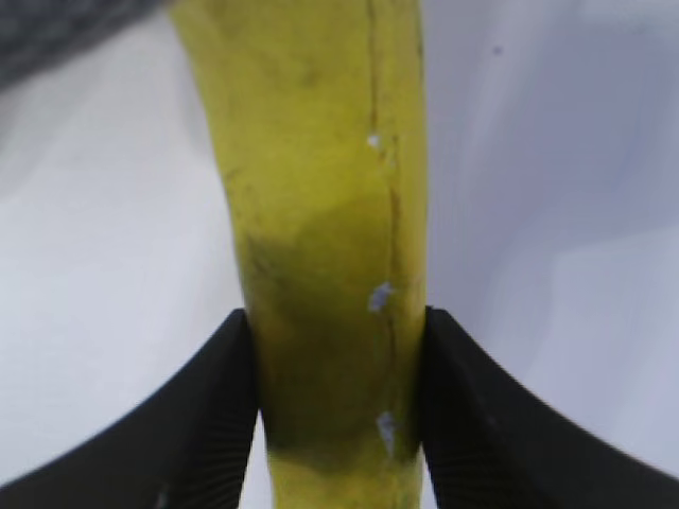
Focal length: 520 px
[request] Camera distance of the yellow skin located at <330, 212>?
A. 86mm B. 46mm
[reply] A
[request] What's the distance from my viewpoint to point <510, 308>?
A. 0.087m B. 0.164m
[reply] B
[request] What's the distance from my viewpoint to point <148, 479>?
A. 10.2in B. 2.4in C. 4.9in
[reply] B
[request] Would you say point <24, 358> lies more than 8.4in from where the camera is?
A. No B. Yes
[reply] A
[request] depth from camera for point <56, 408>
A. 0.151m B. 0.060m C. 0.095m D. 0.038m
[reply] A
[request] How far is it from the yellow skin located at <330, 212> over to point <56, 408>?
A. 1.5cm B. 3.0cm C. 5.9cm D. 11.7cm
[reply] D
